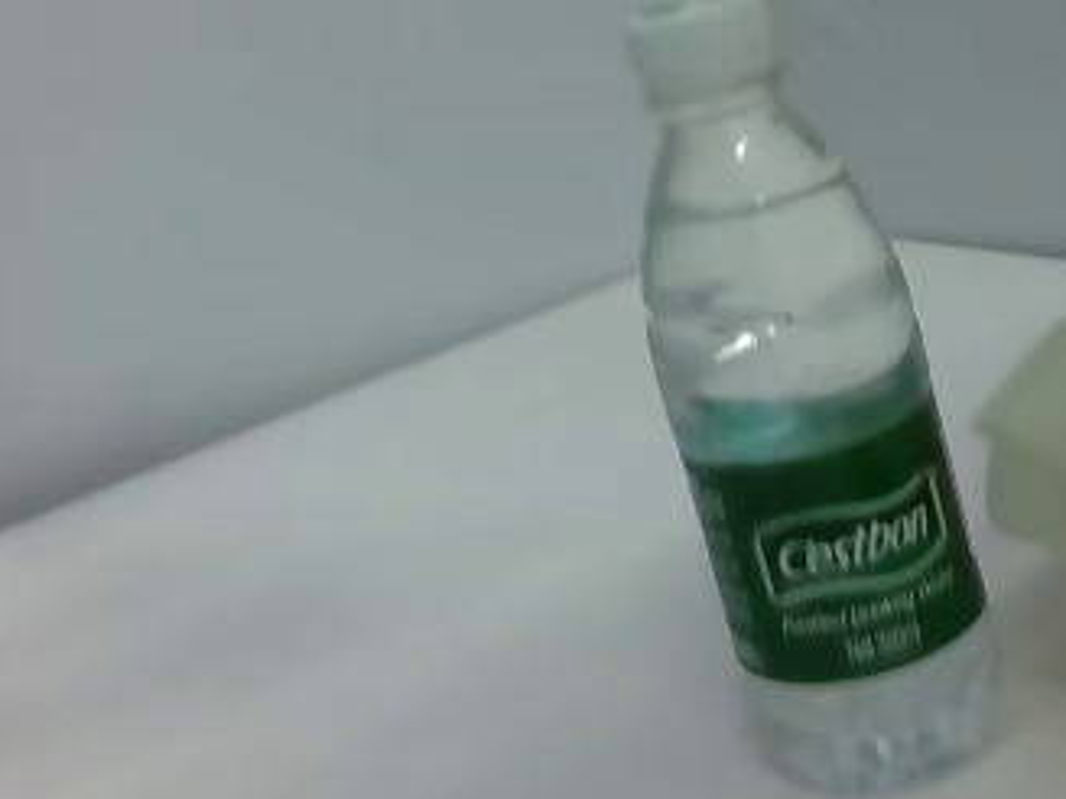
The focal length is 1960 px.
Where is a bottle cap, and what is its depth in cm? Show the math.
Location: (700, 47)
Edge pixels: (639, 68), (775, 25)
Span in pixels = √((775 - 639)² + (68 - 25)²) = 143 px
True span ≈ 3.1 cm
Depth = focal length · true span / span in pixels = 1960 · 3.1 / 143 = 42.5 cm
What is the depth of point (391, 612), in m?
0.63
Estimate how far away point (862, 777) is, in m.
0.44
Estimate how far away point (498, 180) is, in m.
0.95
